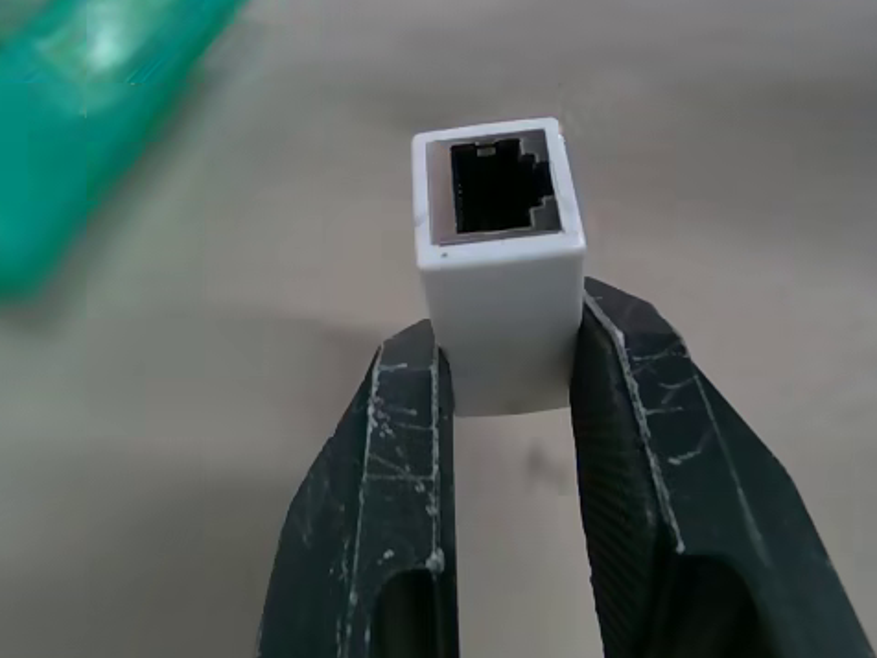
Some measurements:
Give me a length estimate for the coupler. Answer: 0.037 m
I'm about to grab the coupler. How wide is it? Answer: 0.017 m
